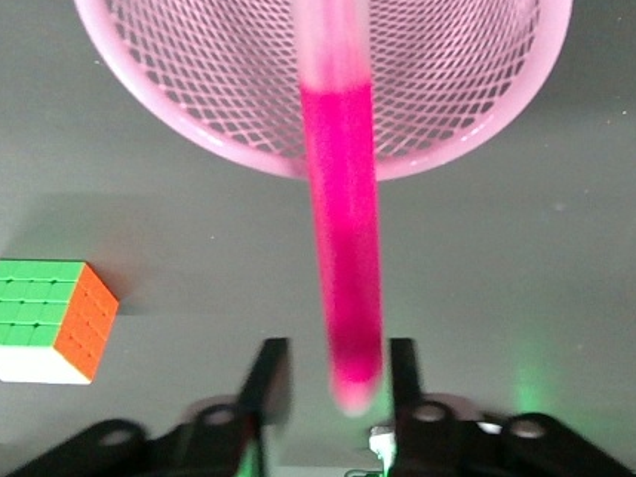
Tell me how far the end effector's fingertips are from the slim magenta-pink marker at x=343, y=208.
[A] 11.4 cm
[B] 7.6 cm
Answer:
[B] 7.6 cm
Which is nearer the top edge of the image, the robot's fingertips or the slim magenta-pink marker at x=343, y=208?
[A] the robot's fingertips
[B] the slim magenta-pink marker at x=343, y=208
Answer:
[B] the slim magenta-pink marker at x=343, y=208
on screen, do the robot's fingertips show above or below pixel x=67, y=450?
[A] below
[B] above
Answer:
[B] above
